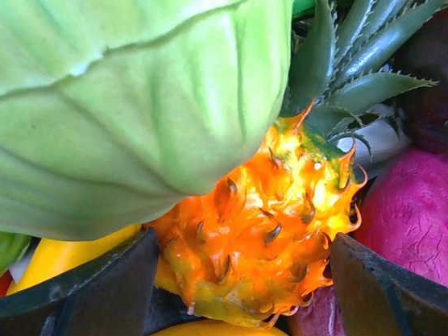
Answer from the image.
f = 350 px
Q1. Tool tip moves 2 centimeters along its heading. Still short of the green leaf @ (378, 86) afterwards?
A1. Yes.

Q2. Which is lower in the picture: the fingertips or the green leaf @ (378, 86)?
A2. The fingertips.

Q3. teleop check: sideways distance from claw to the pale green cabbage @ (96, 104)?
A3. Left by 0.9 inches.

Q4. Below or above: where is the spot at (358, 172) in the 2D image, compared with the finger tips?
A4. Above.

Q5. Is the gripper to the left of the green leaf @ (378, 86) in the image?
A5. Yes.

